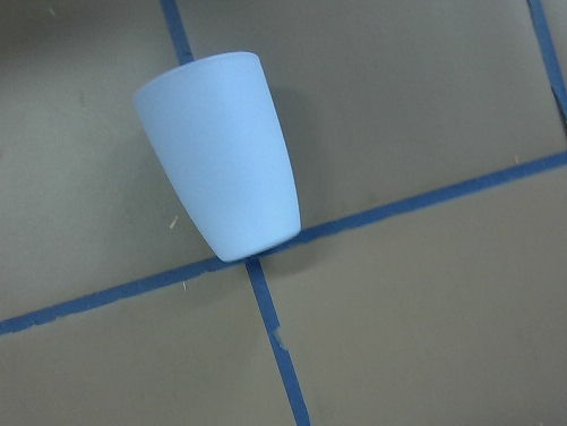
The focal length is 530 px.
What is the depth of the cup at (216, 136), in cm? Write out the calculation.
Real size ~ 10.7 cm
Edge pixels: (189, 62), (258, 252)
Size in pixels = sqrt((258 - 189)**2 + (252 - 62)**2) = 202 px
Distance = focal length * real size / size in pixels = 530 * 10.7 / 202 = 28.1 cm
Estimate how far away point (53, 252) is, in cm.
35.1
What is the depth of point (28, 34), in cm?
34.6
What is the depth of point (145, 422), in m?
0.36
